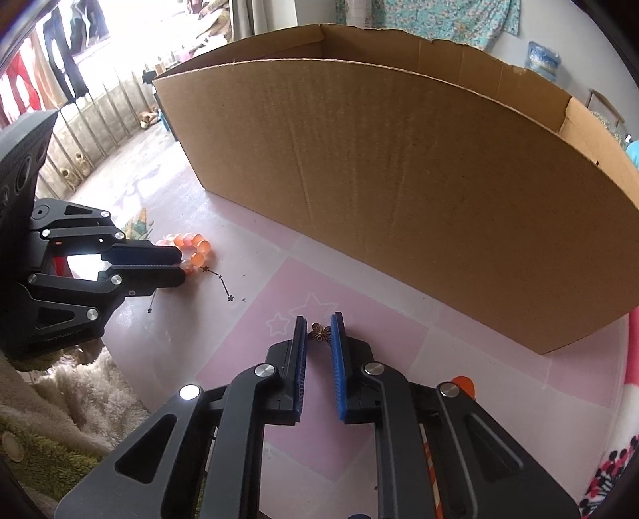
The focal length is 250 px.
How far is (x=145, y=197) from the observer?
0.667 ft

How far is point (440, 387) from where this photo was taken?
62mm

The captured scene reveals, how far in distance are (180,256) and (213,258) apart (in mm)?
25

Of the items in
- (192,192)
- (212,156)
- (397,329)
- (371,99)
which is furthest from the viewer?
(192,192)

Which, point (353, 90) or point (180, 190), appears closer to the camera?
point (353, 90)

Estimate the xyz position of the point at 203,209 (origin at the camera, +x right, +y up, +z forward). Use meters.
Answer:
(-0.094, 0.044, 0.183)

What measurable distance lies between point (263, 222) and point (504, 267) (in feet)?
0.487

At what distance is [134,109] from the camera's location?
140.5cm

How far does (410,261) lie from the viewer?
0.384ft

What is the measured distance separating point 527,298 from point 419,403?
0.239ft

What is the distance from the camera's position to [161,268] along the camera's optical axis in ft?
0.421

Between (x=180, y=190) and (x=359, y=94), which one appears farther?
(x=180, y=190)

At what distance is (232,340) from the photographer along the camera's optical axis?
127 millimetres

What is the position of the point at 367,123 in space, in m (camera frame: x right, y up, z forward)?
(0.017, 0.047, 0.072)

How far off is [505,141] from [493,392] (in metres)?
0.123

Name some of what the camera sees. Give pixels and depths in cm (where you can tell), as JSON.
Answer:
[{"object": "bracelet", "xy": [192, 246]}, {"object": "small bronze butterfly charm", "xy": [320, 332], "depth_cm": 12.4}]

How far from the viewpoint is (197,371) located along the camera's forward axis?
118 millimetres

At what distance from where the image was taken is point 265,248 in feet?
0.514
